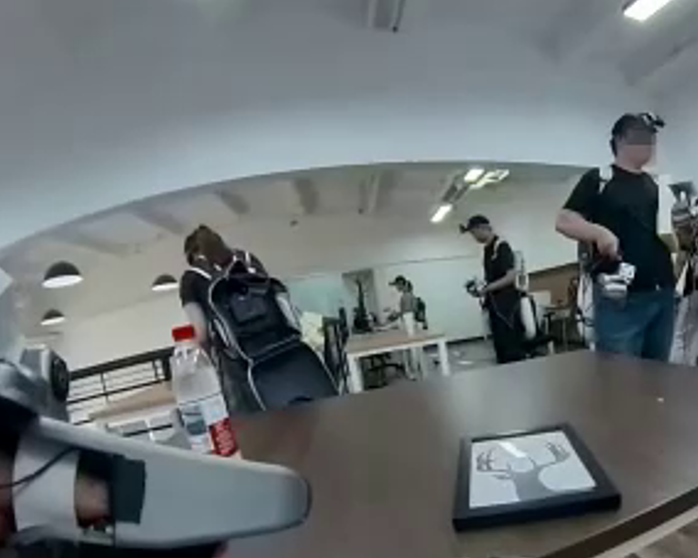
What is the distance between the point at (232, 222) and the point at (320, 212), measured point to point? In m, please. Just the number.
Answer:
1.17
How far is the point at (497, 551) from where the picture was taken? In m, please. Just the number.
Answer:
0.22
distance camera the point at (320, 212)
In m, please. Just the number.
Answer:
5.42
